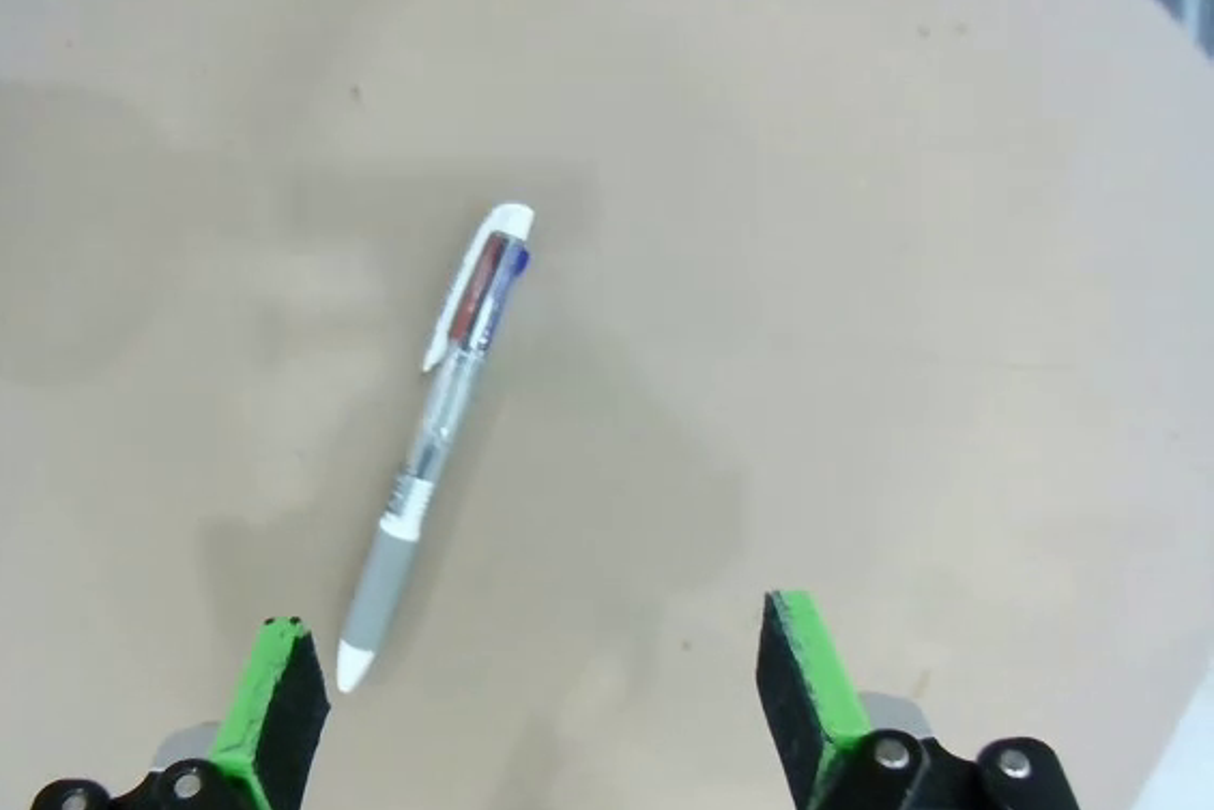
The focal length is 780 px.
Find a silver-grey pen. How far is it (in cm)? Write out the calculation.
Position in the image: (443, 435)
Opposite edges: (335, 682), (515, 203)
Apparent size = √((515 − 335)² + (682 − 203)²) = 512 px
Physical size ≈ 13.9 cm
Distance from the camera = focal length × physical size / apparent size = 780 × 13.9 / 512 = 21.2 cm
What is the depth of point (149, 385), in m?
0.194
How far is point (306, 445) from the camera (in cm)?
20.3
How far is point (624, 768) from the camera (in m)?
0.236
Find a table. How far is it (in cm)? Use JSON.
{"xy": [871, 235], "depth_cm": 21.4}
